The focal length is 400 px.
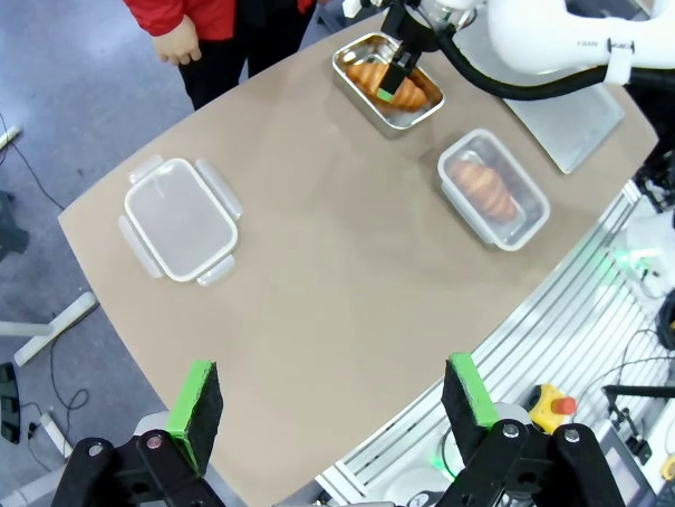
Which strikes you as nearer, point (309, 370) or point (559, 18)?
point (559, 18)

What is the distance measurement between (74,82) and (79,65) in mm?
106

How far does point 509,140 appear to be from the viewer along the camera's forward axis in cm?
70.1

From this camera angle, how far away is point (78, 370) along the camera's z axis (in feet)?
4.425

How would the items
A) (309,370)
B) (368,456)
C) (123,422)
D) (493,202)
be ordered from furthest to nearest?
(123,422), (368,456), (493,202), (309,370)

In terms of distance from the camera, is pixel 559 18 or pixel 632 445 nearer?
pixel 559 18

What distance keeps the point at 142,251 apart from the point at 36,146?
153.1cm

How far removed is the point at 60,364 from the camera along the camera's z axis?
1.341m

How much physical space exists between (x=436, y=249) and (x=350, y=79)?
0.331 m

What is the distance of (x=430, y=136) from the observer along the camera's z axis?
681 millimetres

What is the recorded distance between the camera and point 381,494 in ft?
2.223

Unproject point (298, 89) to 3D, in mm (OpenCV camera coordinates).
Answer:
(-68, -287, 671)

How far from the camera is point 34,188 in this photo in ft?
4.799

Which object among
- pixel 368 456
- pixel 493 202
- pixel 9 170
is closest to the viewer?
pixel 493 202

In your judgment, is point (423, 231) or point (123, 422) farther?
point (123, 422)

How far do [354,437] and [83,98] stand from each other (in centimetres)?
188.6

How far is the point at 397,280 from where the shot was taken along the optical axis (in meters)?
0.624

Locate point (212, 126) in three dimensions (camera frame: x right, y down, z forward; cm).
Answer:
(-21.1, -21.5, 64.1)

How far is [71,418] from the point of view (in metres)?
1.304

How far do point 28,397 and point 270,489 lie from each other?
1.451m

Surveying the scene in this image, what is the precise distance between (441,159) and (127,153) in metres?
1.437

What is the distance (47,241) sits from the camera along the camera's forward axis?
1.429m

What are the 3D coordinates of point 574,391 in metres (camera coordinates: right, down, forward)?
(0.532, 0.308, 0.765)
